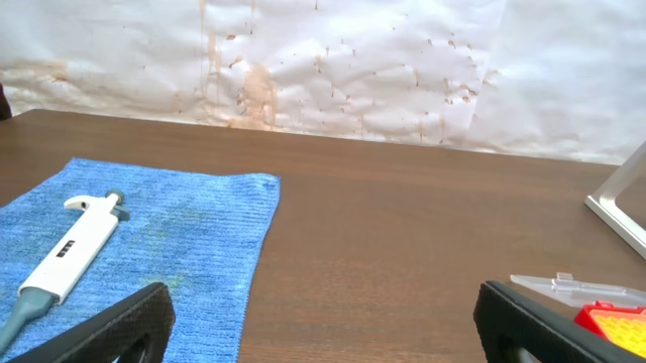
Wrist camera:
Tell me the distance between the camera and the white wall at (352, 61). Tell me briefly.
Approximately 558 millimeters.
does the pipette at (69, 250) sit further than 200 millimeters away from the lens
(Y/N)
Y.
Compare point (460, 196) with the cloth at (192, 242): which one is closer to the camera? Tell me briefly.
The cloth at (192, 242) is closest.
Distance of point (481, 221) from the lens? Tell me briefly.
About 426 millimeters.
